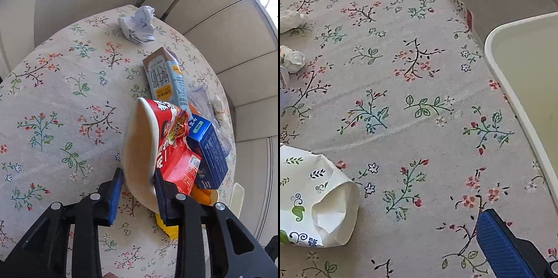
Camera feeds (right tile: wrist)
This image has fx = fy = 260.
Does the spot at pixel (x=467, y=1) or the crushed floral paper cup @ (x=306, y=196) sit farther from the camera?
spot at pixel (x=467, y=1)

What depth does the camera see the spot at pixel (x=487, y=160) at in inches? Digits only.
8.2

I need the actual distance from the crushed floral paper cup @ (x=306, y=196) to the spot at pixel (x=310, y=98), not the on-screen one. Answer in inches. Digits only.
4.4

I want to know how far the spot at pixel (x=310, y=98) is from the camera. Answer in inches. Digits only.
10.0

